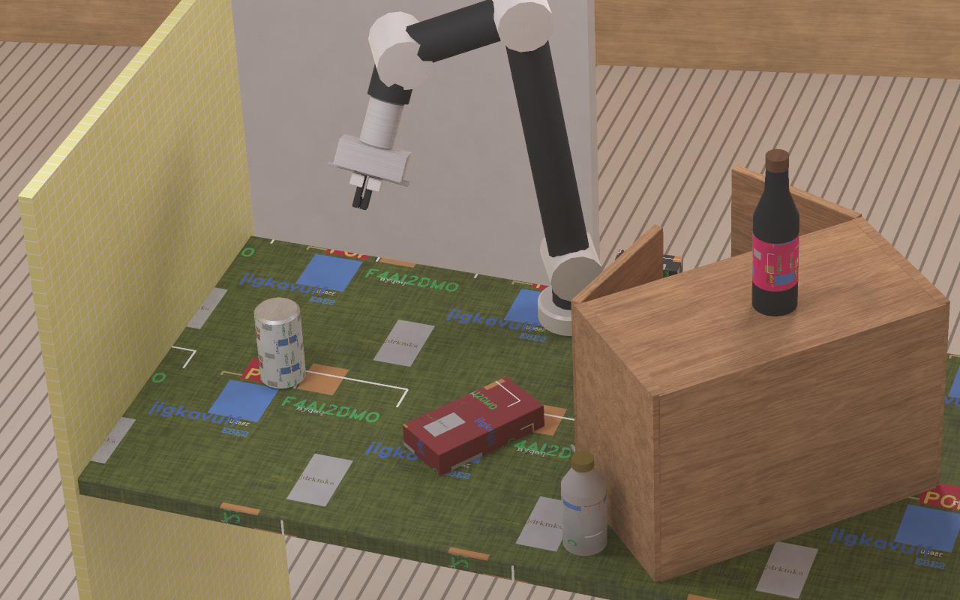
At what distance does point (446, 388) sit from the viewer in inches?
175.60

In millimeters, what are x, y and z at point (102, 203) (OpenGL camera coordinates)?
(-519, 132, -4255)

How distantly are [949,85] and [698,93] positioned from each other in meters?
0.54

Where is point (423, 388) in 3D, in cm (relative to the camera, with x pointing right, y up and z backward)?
(-8.2, -12.8, -446.3)

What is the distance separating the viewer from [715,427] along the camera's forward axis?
398.9cm

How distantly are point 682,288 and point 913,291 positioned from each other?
30.5cm

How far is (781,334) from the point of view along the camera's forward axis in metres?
4.01

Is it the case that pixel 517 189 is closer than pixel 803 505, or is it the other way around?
pixel 803 505

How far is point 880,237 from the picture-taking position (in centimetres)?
418.4

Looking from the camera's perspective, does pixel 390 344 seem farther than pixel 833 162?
No

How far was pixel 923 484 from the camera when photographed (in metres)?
4.22

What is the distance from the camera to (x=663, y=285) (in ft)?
13.50

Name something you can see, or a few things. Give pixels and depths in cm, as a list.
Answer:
- box [473,425]: 432.6 cm

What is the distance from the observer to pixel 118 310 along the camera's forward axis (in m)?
4.37

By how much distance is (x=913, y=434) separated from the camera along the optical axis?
4.16m

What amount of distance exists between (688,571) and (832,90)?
2672 mm

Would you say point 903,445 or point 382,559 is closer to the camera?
point 903,445

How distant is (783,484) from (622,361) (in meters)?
0.30
